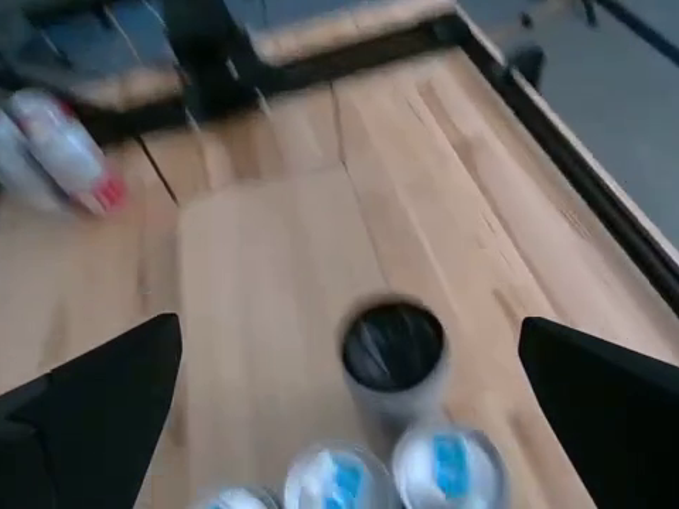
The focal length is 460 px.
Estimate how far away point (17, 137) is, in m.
0.526
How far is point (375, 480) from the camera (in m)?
0.216
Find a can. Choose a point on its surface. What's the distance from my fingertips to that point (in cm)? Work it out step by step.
Where the fingertips would meet: at (362, 332), depth ≈ 10.9 cm
Can: at (449, 474), depth ≈ 21.3 cm
Ahead = object depth - fingertip depth = 21.3 - 10.9 = 10.4 cm
Right of the fingertips ≈ 5.0 cm
Down from the fingertips ≈ 8.4 cm
Distance = √(ahead² + right² + down²) = √(10.4² + 5.0² + 8.4²) = 14.3 cm
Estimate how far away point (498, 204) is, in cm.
51.5
